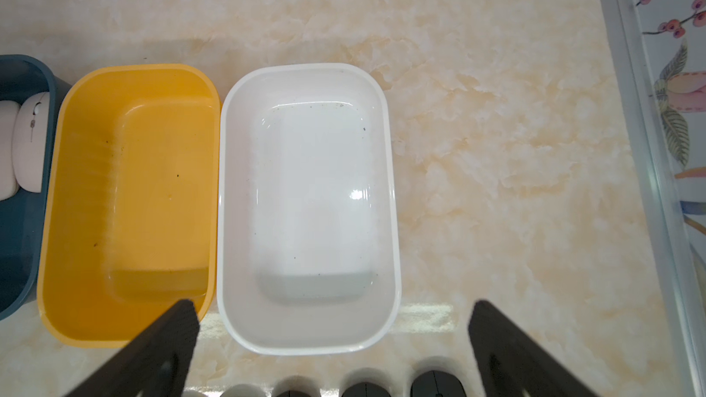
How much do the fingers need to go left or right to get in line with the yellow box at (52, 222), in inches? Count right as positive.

-10.4

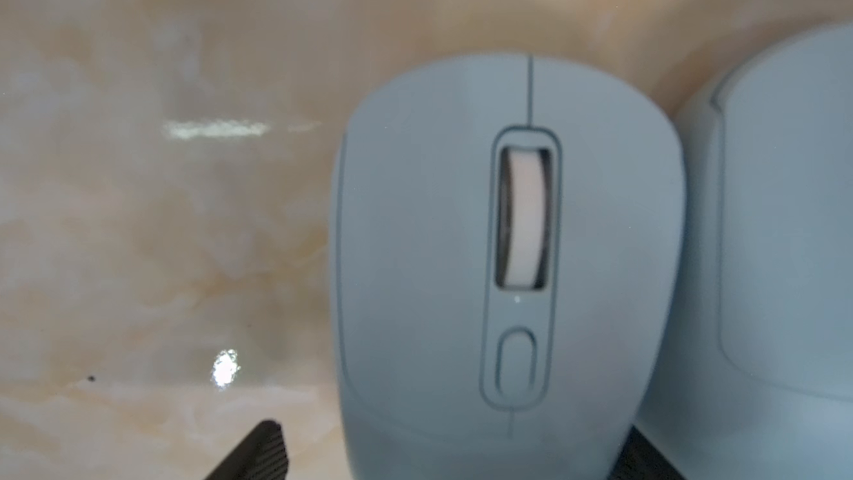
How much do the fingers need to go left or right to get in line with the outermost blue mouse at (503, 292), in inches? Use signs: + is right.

0.3

